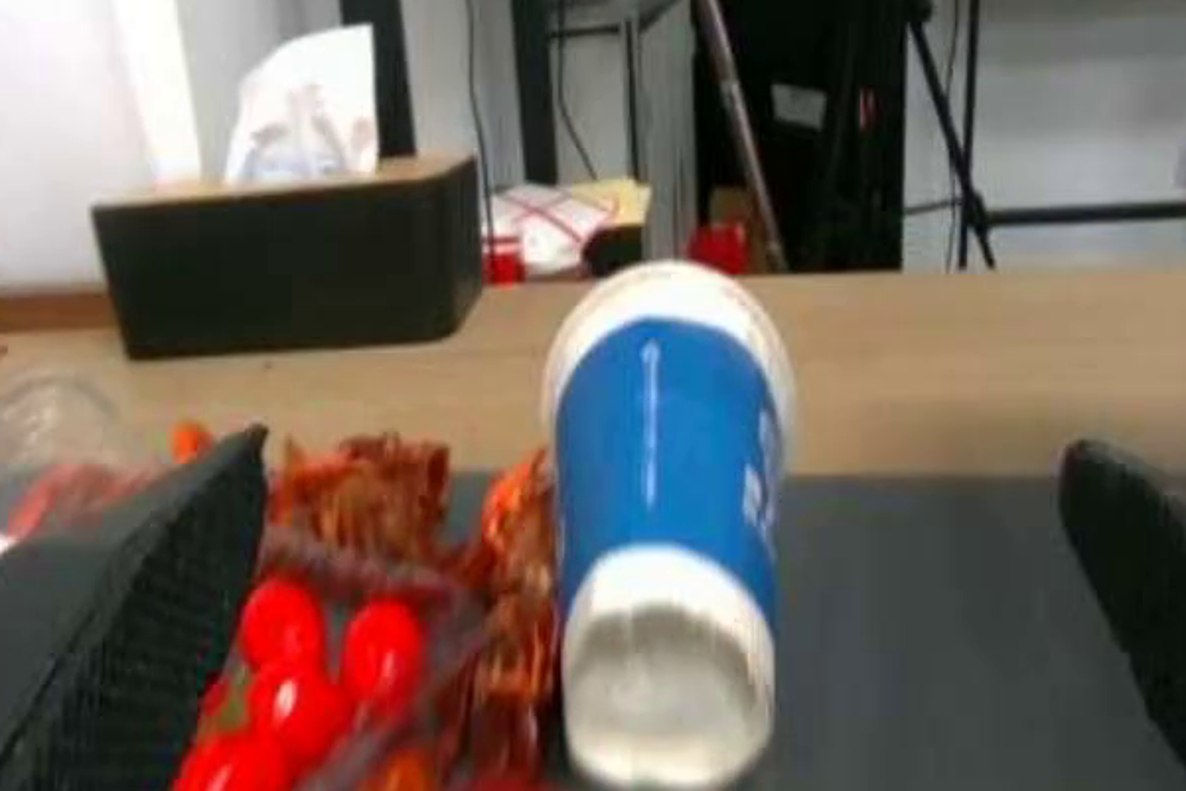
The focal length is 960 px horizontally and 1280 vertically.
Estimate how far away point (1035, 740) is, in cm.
27.2
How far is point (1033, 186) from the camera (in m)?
2.431
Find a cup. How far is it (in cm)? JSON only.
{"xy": [669, 515], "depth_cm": 26.1}
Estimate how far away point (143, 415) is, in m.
0.550
